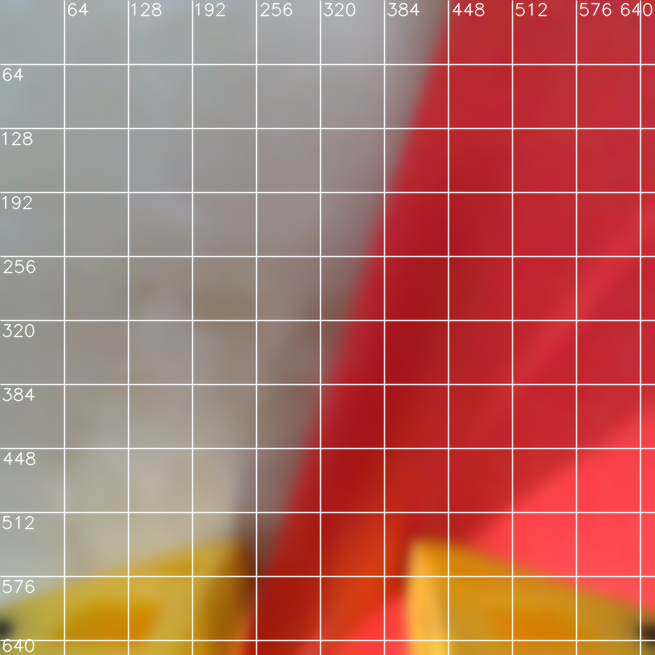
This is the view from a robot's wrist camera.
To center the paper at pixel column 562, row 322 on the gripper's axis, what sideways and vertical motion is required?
3.7 cm right / 3.8 cm up
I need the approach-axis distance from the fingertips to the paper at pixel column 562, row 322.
1.3 cm
